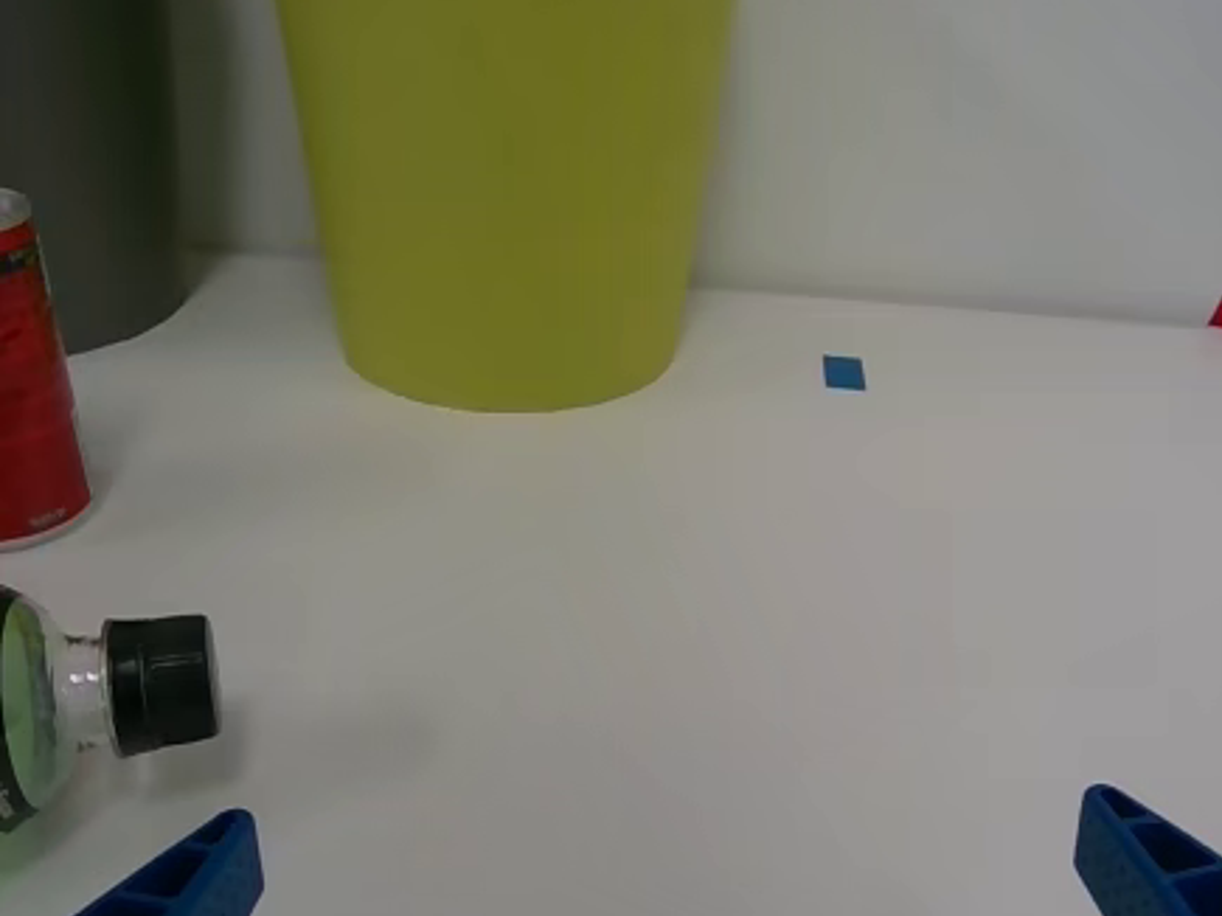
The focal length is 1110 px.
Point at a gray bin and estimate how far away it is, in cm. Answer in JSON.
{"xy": [85, 94], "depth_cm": 43.8}
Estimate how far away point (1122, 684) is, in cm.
34.2
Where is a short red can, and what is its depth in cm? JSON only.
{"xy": [43, 481], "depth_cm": 35.6}
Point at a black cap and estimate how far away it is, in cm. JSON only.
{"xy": [167, 681], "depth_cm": 25.0}
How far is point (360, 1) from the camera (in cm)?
37.8
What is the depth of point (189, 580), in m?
0.35
